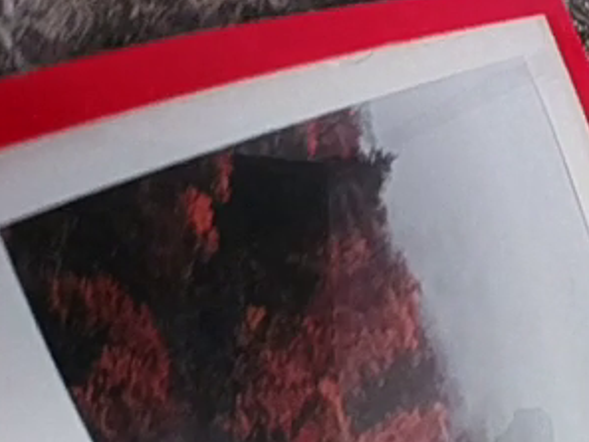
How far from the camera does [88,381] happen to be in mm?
195

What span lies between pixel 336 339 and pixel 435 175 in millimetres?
96

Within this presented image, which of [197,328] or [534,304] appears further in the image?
[534,304]

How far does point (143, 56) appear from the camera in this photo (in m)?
0.226

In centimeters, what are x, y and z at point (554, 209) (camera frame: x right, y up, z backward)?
(14.4, 0.6, -35.9)

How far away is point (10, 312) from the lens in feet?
0.607

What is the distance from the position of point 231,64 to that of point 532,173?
0.617 ft

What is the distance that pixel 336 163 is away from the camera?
10.61 inches

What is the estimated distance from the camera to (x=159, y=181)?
0.223 m

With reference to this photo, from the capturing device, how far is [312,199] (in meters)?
0.259

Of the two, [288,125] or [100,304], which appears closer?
[100,304]

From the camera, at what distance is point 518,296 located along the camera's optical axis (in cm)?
32.4

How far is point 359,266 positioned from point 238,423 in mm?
80

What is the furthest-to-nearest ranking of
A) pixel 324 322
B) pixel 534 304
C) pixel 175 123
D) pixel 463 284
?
pixel 534 304 → pixel 463 284 → pixel 324 322 → pixel 175 123

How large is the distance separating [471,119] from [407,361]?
0.129 metres

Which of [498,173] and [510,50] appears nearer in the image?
[498,173]

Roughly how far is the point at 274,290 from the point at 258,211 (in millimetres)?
29

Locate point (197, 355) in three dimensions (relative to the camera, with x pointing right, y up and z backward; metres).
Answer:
(-0.032, -0.044, -0.218)

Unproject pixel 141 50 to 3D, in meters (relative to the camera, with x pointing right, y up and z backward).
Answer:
(-0.053, 0.058, -0.226)

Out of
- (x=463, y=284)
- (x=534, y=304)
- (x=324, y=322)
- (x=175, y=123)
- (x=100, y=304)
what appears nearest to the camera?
(x=100, y=304)

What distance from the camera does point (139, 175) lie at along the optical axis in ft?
0.717

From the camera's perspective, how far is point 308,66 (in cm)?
27.1

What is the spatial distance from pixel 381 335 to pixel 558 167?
0.573 ft
